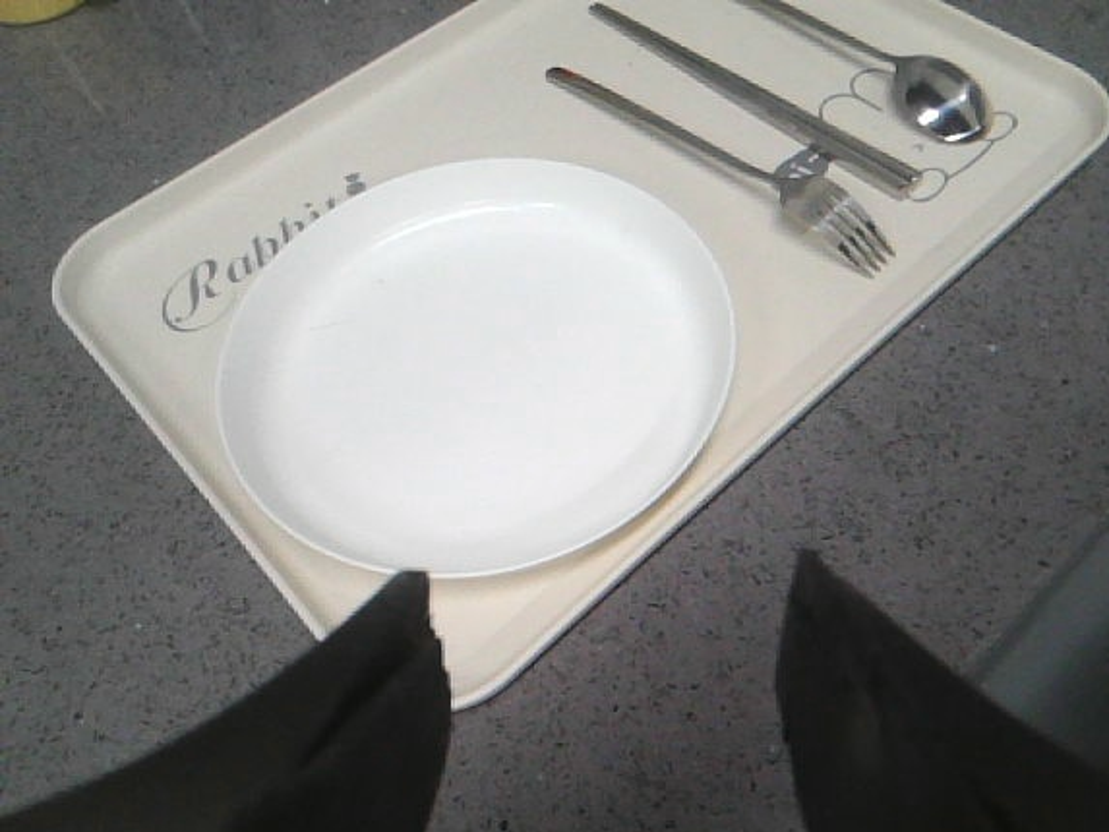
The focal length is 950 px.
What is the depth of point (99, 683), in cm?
30.2
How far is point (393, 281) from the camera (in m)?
0.378
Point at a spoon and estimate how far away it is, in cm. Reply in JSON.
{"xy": [939, 97], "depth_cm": 40.8}
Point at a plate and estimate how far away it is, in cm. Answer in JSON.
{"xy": [475, 368], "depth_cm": 35.3}
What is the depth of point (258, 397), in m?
0.345
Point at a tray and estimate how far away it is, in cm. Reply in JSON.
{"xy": [148, 285], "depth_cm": 39.0}
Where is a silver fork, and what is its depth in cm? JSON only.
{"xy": [815, 202], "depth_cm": 37.0}
